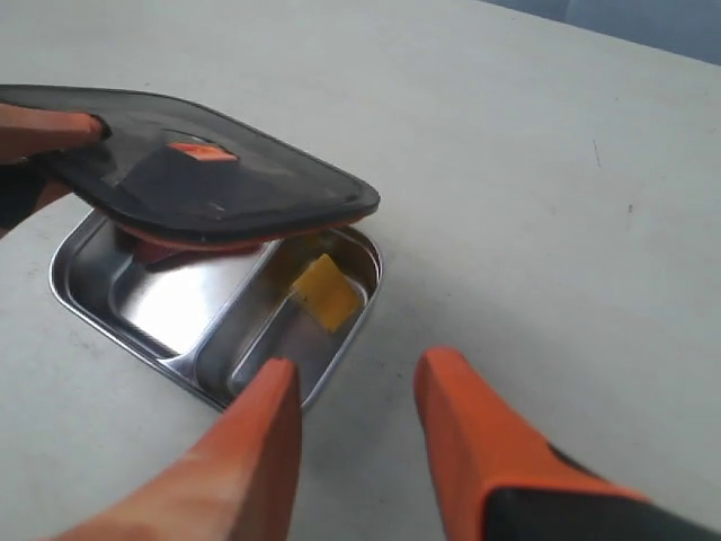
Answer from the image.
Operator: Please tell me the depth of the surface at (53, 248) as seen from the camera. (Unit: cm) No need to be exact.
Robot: 48
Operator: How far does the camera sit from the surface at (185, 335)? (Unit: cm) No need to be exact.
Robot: 43
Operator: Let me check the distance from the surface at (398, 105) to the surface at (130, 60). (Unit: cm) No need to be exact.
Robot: 29
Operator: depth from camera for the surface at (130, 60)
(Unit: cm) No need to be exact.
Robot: 58
